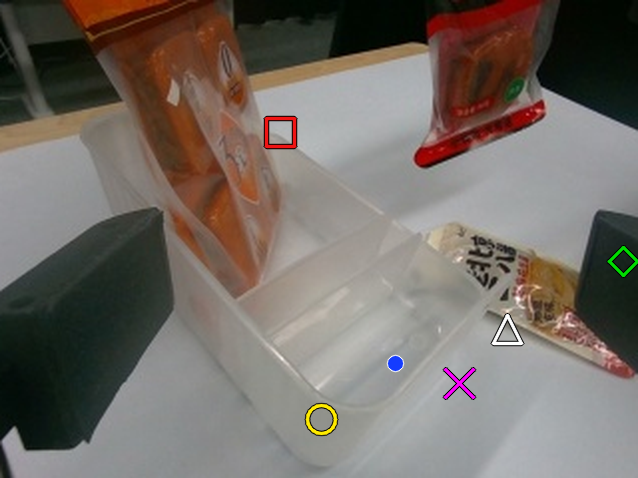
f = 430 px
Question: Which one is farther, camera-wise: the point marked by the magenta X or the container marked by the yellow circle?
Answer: The point marked by the magenta X is farther.

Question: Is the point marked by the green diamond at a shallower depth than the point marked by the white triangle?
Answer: Yes

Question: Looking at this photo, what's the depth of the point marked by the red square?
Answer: About 45.3 cm.

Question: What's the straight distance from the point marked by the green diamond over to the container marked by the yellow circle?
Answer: That's roughly 12.3 cm.

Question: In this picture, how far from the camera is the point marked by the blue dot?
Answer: 27.0 cm, roughly.

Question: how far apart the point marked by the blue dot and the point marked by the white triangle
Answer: ~9.1 cm

